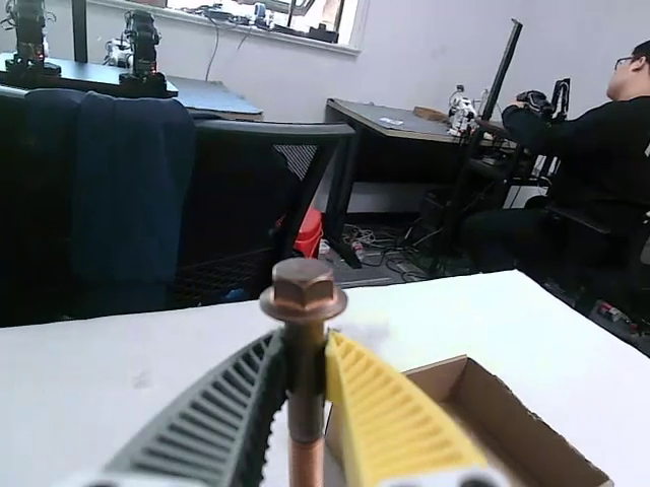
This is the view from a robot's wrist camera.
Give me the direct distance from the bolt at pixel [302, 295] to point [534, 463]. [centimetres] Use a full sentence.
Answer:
The actual distance between the bolt at pixel [302, 295] and point [534, 463] is close to 47.6 cm.
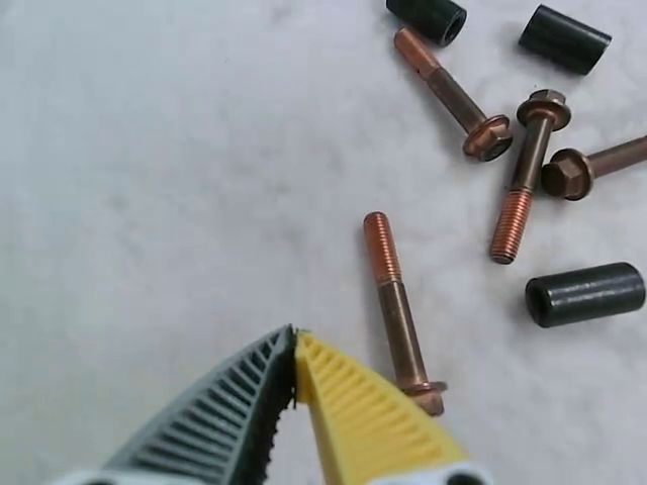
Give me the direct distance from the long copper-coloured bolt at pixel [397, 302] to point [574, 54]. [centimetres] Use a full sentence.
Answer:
The actual distance between the long copper-coloured bolt at pixel [397, 302] and point [574, 54] is close to 14.1 cm.
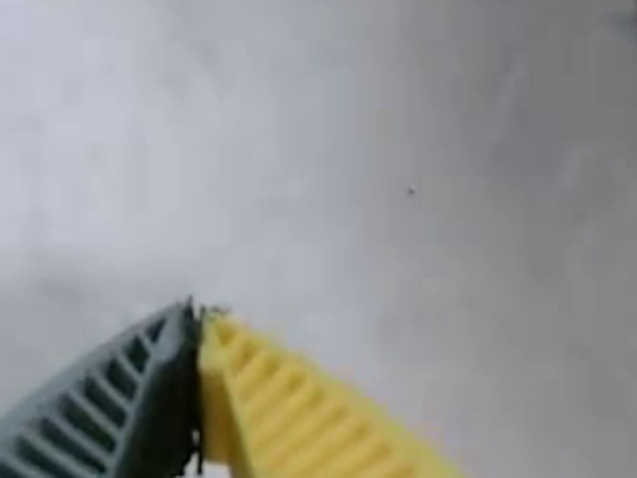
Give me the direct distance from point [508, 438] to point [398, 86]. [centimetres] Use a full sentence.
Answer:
The actual distance between point [508, 438] and point [398, 86] is close to 5.8 cm.
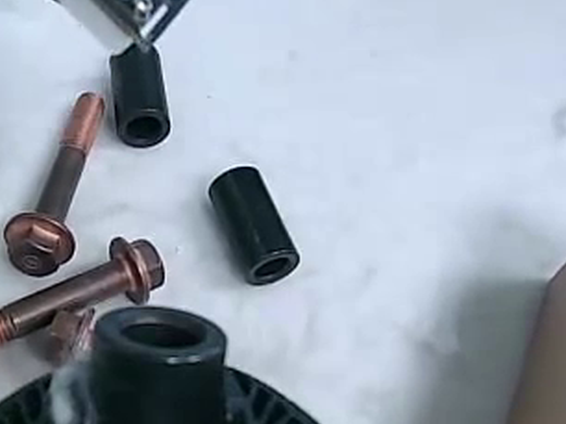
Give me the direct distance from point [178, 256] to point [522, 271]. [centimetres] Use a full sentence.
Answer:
The actual distance between point [178, 256] and point [522, 271] is close to 12.2 cm.
